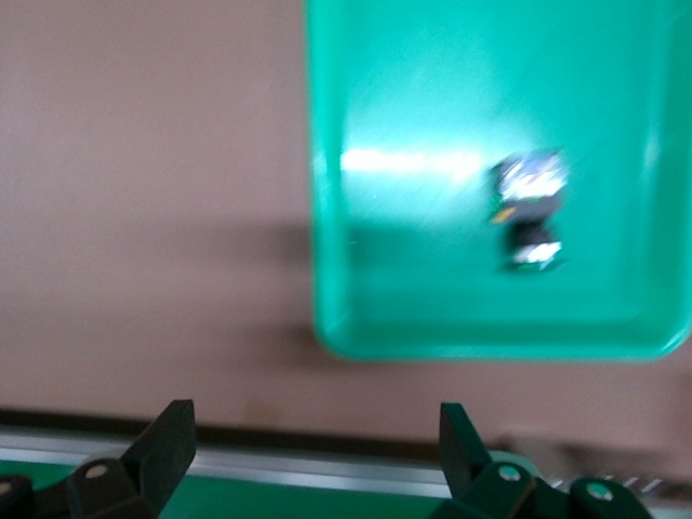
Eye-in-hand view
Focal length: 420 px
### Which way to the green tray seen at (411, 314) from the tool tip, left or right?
Right.

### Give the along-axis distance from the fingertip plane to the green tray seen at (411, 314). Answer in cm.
14.8 cm.

